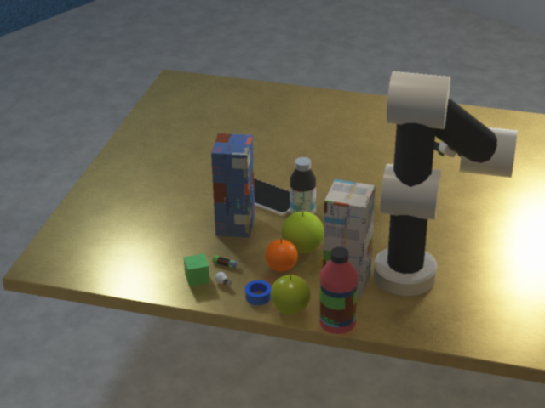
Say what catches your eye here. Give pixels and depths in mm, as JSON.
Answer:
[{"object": "cube", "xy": [197, 269], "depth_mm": 1923}, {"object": "box", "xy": [233, 184], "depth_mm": 1994}]

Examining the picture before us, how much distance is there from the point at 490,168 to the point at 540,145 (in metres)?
0.45

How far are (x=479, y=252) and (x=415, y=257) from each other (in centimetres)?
18.7

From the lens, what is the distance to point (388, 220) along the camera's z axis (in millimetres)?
2102

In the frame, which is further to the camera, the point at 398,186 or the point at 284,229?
the point at 284,229

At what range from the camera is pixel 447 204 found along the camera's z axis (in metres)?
2.15

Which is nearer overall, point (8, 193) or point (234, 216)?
point (234, 216)

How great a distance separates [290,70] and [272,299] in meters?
2.23

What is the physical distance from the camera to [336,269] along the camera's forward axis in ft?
5.80

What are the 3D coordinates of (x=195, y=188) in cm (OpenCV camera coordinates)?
(-15.9, -3.3, 220.5)

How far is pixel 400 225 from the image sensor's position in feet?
6.08

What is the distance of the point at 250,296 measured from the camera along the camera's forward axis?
6.190 ft

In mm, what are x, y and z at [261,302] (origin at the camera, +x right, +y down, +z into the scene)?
(-19, 174, 1891)

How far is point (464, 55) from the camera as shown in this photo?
13.348 ft

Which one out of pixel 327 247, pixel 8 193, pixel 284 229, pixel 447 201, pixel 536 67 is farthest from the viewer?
pixel 536 67

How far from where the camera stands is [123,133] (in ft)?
7.85

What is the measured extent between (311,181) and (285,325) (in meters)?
0.33

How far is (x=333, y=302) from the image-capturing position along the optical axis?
1.79 metres
